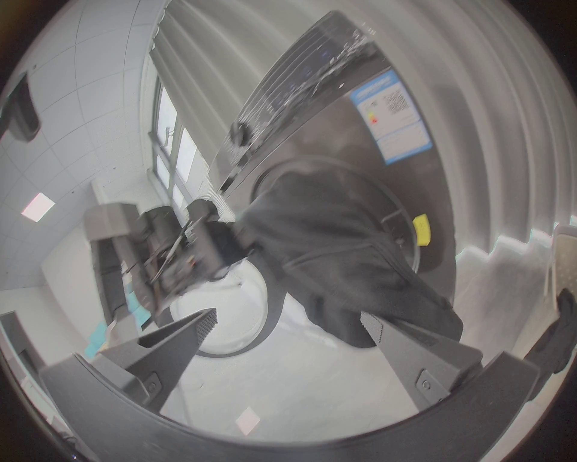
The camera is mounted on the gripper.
[request] I want to know how far the spot at (221, 135) is from the camera. (in centimetres)
[reply] 87 cm
[request] Which of the spot at (322, 342) and the spot at (162, 156) is at the front, depth-wise?
[reply] The spot at (322, 342)
[request] How far away does the spot at (404, 145) sit from the point where this was shot? (in centimetres)
[reply] 16 cm
[request] I'd like the distance from the camera to the spot at (196, 307). (in centimetres)
[reply] 39 cm
[request] Depth-wise, which is further back, the spot at (156, 149) or the spot at (250, 195)?
[reply] The spot at (156, 149)
